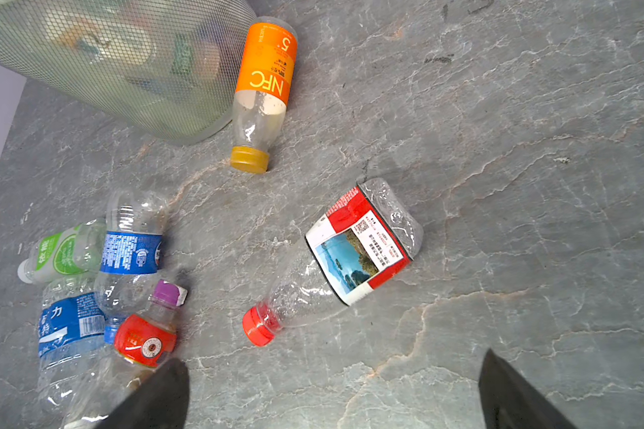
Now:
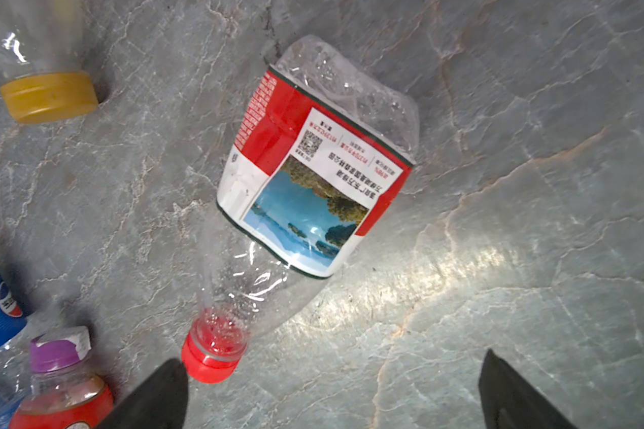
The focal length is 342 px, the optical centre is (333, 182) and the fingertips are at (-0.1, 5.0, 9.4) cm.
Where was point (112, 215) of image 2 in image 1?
[238, 230]
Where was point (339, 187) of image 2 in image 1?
[368, 251]
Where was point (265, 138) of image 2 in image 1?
[342, 215]
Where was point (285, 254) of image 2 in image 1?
[328, 274]
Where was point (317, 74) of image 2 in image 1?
[378, 195]
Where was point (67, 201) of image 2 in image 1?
[219, 213]
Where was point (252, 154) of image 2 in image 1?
[332, 220]
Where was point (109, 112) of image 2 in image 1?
[267, 177]
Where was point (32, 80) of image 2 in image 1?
[249, 149]
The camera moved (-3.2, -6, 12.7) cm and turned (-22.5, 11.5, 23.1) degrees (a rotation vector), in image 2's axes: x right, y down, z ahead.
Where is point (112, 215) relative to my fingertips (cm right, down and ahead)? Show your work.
In image 1: (238, 230)
Lens distortion: small
With the camera's turn undone = (238, 230) rotated by (22.5, -11.5, -23.1) degrees = (161, 147)
Disparity in y = 147 - 215 = -68 px
Pixels from centre = 147 - 182 = -35 px
Depth = (focal length * move down - pixels from centre * move ahead) / disparity = (342 * (-6) - (-35) * 12.7) / (-68) = (-2052 - (-444.5)) / (-68) = -1607.5 / (-68) = 23.6 cm
Right of the camera = (x - centre x) * depth / focal length = (112 - 333) * 23.6 / 342 = -15.3 cm
Down from the camera = (y - centre y) * depth / focal length = (215 - 182) * 23.6 / 342 = 2.3 cm
Offset = (right, down, depth) - fingertips = (-15.3, 2.3, 23.6) - (-0.1, 5.0, 9.4) = (-15.2, -2.7, 14.2) cm
Between the fingers? no
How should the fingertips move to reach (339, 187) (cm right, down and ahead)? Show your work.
In image 1: (368, 251)
Lens distortion: small, but non-square pixels can throw off triangulation
Depth ≈ 14.5 cm
Right of the camera = (x - centre x) * depth / focal length = (339 - 333) * 14.5 / 342 = 0.3 cm
Down from the camera = (y - centre y) * depth / focal length = (187 - 182) * 14.5 / 342 = 0.2 cm
Offset = (right, down, depth) - fingertips = (0.3, 0.2, 14.5) - (-0.1, 5.0, 9.4) = (0.4, -4.8, 5.1) cm
Between the fingers? no
